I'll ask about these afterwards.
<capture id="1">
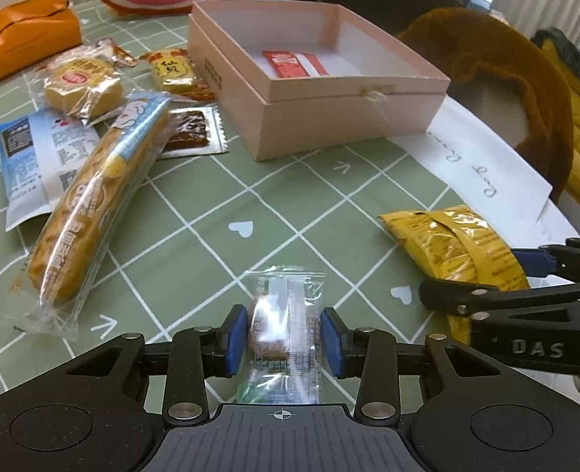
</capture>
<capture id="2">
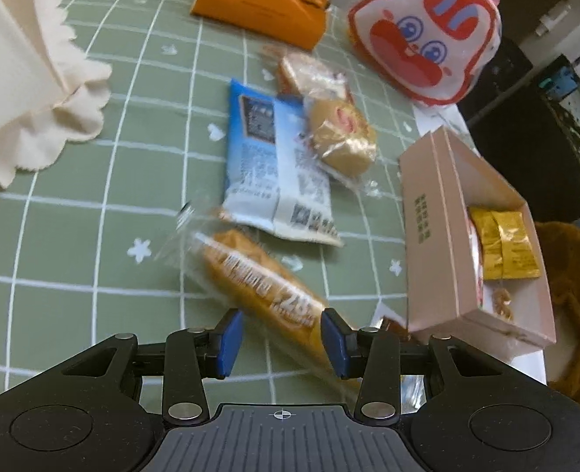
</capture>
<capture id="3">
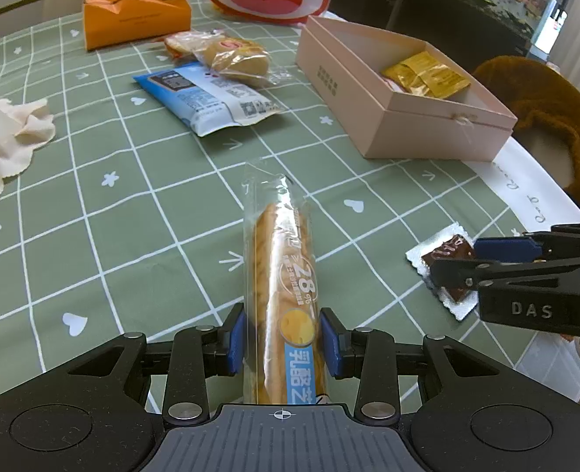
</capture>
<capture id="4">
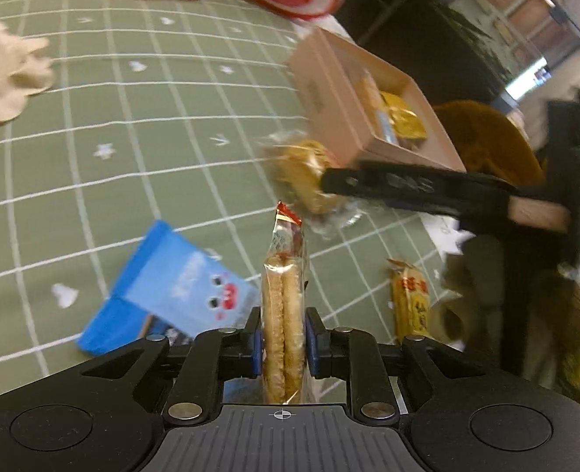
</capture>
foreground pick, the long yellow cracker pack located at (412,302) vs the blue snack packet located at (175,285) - The blue snack packet.
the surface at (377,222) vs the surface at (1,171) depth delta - 18 centimetres.
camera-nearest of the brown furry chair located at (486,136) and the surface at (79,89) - The surface at (79,89).
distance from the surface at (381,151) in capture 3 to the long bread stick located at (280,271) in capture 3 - 19 centimetres.
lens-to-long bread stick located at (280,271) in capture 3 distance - 14 centimetres.
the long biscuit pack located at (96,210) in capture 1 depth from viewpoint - 16 centimetres.
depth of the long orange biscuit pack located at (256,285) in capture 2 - 16 centimetres.
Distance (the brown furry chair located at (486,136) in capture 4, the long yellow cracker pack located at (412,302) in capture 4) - 68 centimetres.
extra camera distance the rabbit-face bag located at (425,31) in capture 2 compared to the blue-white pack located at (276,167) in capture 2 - 13 centimetres.
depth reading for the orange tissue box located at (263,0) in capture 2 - 29 centimetres.
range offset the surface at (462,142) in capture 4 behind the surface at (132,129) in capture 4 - 52 centimetres.
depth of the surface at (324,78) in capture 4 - 33 centimetres.
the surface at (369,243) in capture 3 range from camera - 22 centimetres.
